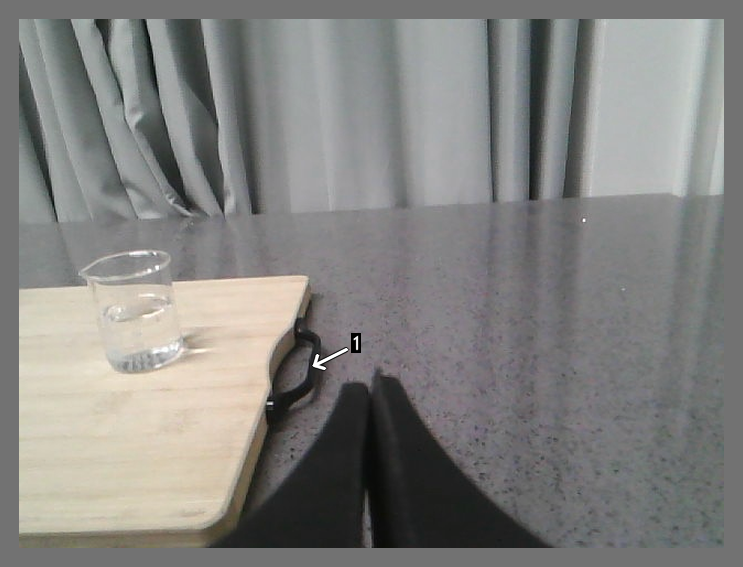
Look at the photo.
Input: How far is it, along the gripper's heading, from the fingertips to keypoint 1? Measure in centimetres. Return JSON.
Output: {"answer_cm": 19.2}
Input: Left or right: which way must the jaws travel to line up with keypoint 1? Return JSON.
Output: {"answer": "left"}
